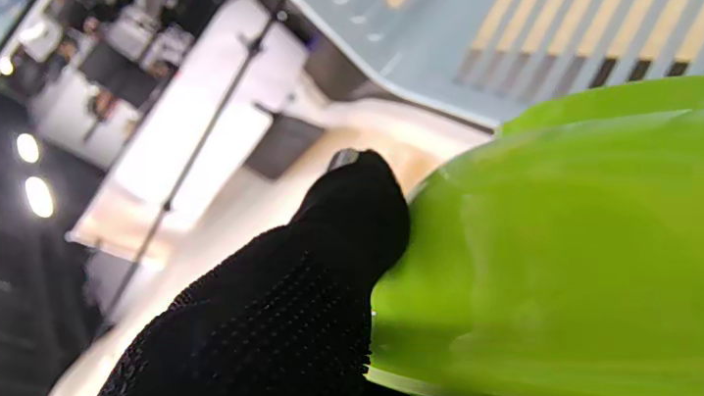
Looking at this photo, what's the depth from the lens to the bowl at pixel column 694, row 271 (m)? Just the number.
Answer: 0.082
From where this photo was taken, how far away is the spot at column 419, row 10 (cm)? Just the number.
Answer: 41.2
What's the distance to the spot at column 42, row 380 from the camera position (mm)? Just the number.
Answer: 3598
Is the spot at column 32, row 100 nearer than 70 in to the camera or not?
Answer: no
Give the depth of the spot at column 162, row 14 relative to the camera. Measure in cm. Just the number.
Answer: 338.6
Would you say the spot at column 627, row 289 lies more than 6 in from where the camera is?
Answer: no
